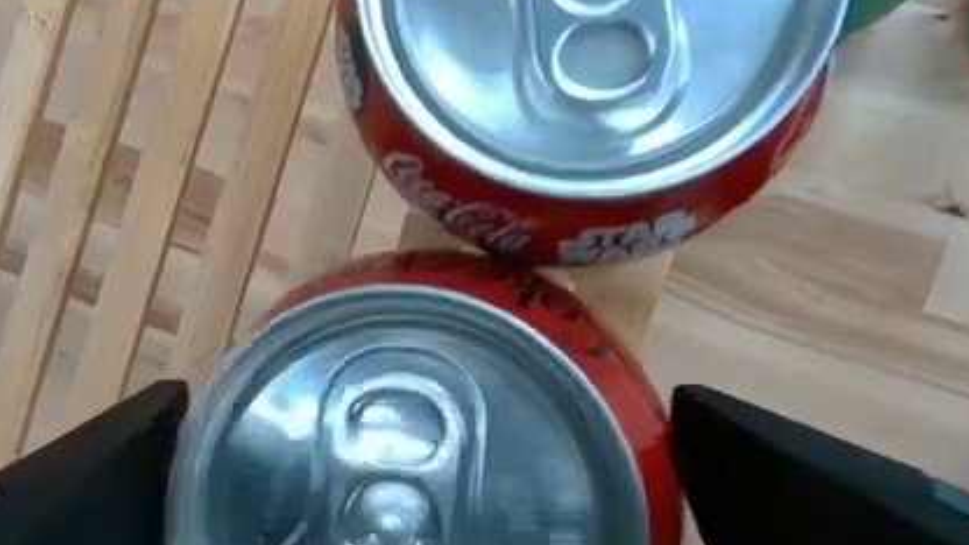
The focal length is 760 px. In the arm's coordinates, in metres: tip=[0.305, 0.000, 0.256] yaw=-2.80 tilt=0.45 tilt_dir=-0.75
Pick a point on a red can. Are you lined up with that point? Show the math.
Red can: pixel (411, 492)
Spot straight below the gripper: (450, 409)
Offset right in the picture ≈ -0.001 m
Offset up in the picture ≈ -0.007 m
Picture right, in the arm's axes = (cos(yaw), sin(yaw)) = (cos(-2.80), sin(-2.80)) = (-0.942, -0.335)
Picture up, in the arm's axes = (-sin(yaw), cos(yaw)) = (0.335, -0.942)
Move = offset right × picture right + offset up × picture up = -0.001 × (-0.942, -0.335) + (-0.007) × (0.335, -0.942) = (-0.001, 0.007) m
New position = tip + move = (0.305, 0.000) + (-0.001, 0.007) = (0.304, 0.007) m
Length of the move = √((-0.001)² + 0.007²) = 0.007 m
Lined up (within 0.02 m)? 0.007 < 0.02, so yes
